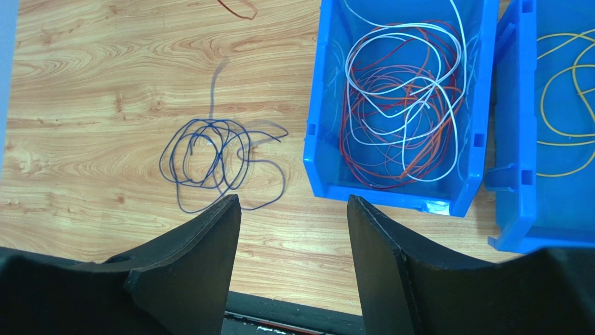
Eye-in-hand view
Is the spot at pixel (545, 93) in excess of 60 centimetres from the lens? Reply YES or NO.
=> NO
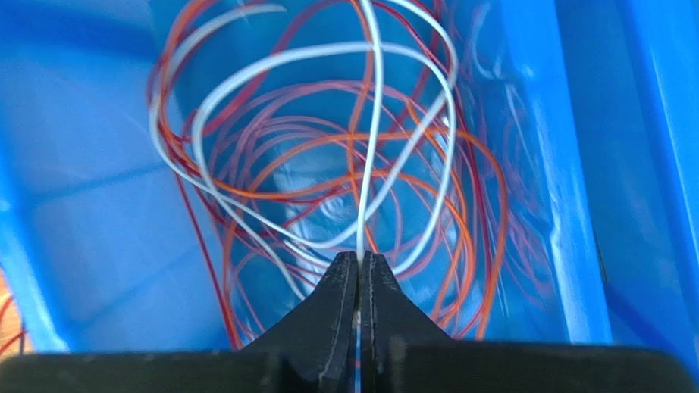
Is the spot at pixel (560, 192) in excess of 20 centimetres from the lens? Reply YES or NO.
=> NO
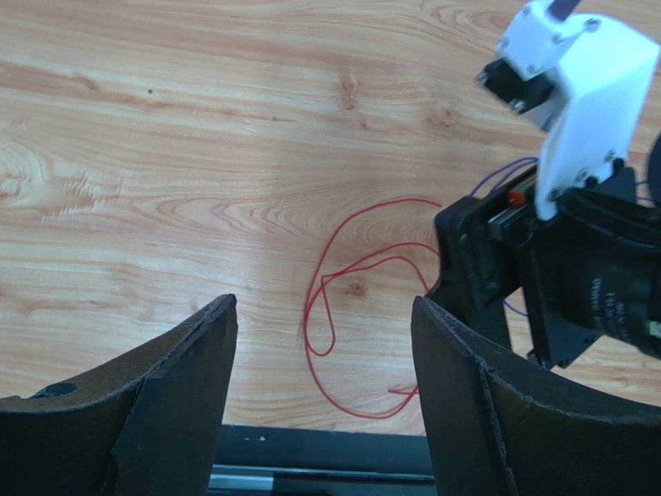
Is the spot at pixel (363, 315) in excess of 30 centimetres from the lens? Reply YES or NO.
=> YES
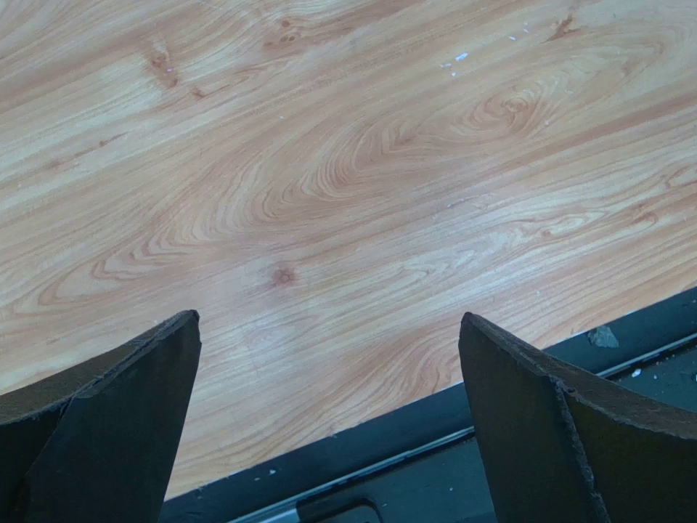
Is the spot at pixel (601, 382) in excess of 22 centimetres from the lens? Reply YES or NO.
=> NO
